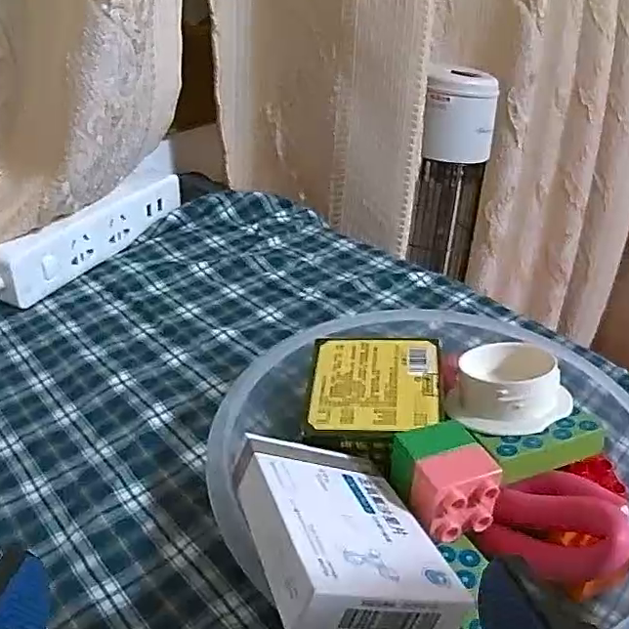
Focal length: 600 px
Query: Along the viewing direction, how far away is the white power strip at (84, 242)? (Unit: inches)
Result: Roughly 17.2 inches.
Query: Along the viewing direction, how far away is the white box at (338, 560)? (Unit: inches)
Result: Roughly 7.2 inches.
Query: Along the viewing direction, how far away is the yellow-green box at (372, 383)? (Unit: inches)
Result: Roughly 11.0 inches.
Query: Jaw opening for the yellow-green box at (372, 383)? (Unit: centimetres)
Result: I'd say 6.2 centimetres.
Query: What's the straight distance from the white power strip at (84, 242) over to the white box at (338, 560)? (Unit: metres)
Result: About 0.344 metres.
